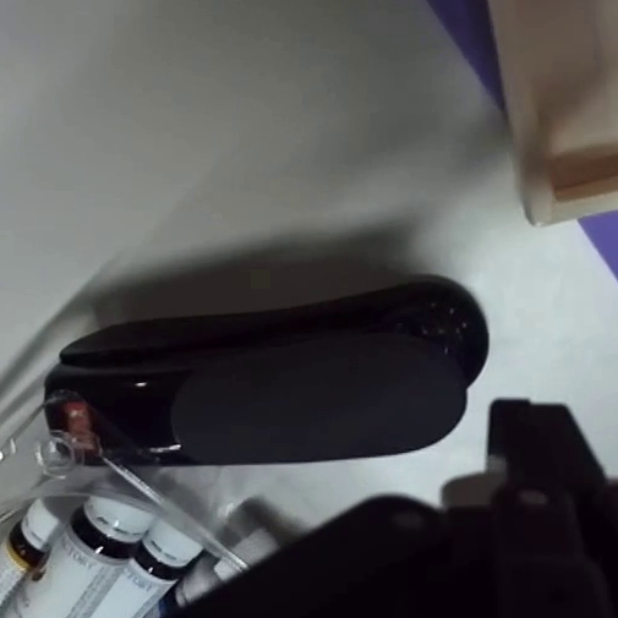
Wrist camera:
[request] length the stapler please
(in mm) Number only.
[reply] 136
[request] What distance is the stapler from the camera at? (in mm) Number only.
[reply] 243
